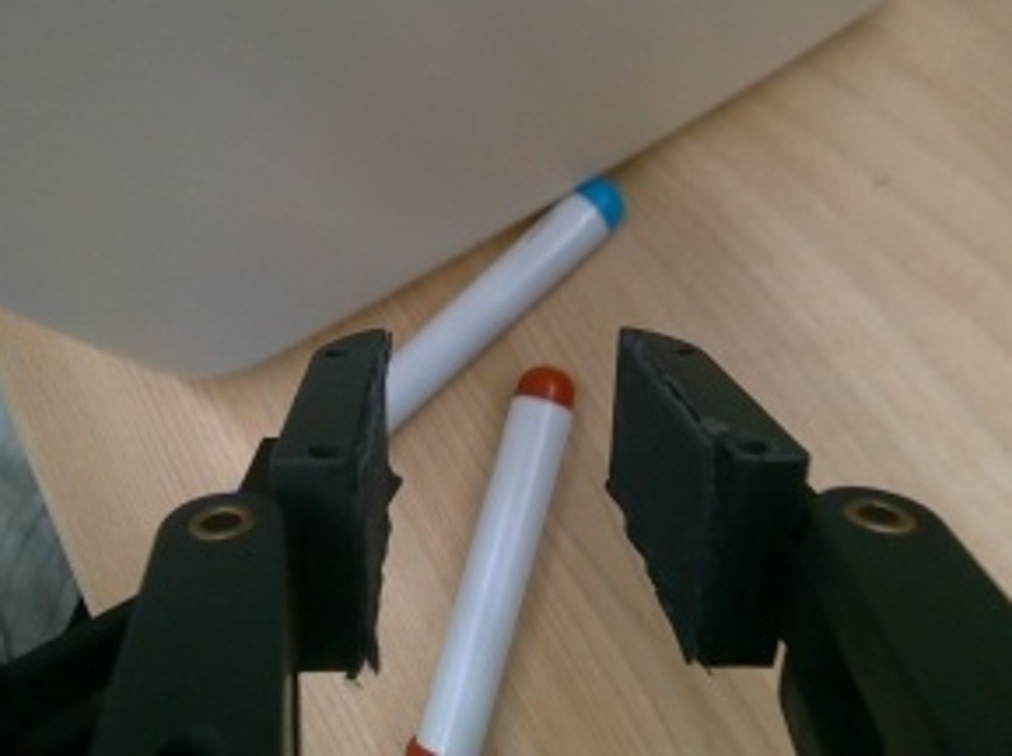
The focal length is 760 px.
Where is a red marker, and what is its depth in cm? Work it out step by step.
Position in the image: (537, 425)
Endpoints: (472, 558), (525, 575)
Size in pixels = sqrt((525 - 472)^2 + (575 - 558)^2) = 56 px
Actual size: about 1.3 cm
Depth = focal length * actual size / size in pixels = 760 * 1.3 / 56 = 17.6 cm
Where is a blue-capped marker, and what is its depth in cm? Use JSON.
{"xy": [569, 232], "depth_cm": 19.2}
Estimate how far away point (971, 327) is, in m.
0.186
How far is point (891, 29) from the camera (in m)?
0.210
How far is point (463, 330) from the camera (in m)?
0.190
